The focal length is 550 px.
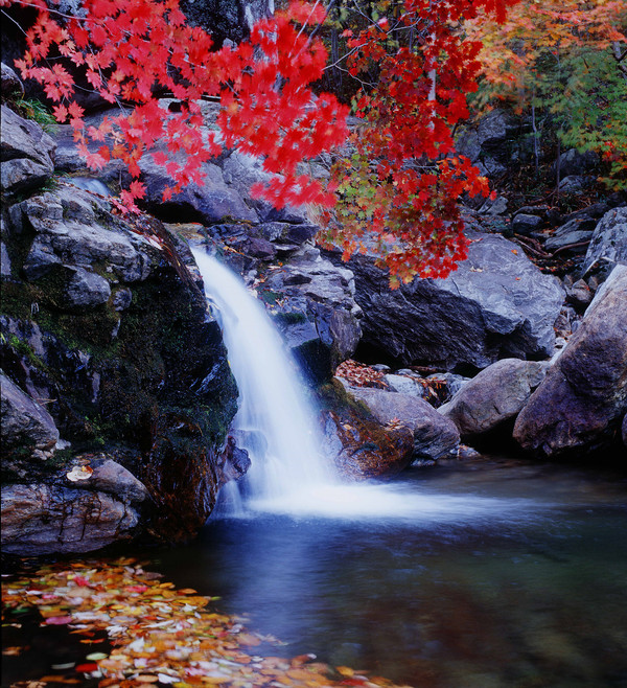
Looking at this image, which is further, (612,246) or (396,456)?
(612,246)

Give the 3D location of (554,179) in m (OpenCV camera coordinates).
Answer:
(8.68, -5.93, 19.66)

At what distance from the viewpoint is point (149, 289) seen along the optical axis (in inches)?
213

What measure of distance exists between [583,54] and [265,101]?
1398cm

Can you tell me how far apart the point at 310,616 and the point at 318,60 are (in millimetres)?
4635

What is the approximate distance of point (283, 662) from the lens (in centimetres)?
311

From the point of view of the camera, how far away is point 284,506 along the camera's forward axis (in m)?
6.65

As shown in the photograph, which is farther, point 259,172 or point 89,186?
point 259,172

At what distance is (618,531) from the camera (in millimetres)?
5645

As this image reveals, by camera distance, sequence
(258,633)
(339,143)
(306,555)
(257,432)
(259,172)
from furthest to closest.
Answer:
(259,172) > (257,432) > (339,143) > (306,555) > (258,633)

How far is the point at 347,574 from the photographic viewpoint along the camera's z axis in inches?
179

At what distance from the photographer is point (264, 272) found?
9945 mm

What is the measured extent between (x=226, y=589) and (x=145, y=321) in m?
2.61

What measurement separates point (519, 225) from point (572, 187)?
2.38 m

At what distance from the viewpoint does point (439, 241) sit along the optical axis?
6250 mm

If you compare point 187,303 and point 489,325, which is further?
point 489,325

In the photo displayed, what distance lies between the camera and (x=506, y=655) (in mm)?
3197

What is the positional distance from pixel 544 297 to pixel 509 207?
7175 millimetres

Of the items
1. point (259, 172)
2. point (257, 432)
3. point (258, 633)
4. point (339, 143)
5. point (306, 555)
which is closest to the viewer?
point (258, 633)

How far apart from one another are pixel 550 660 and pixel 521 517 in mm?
3242

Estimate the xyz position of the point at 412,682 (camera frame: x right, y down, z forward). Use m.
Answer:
(0.53, 1.82, 2.93)

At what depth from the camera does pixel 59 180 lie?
18.0ft

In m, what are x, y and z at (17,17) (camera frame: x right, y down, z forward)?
(-6.04, -6.66, 11.12)
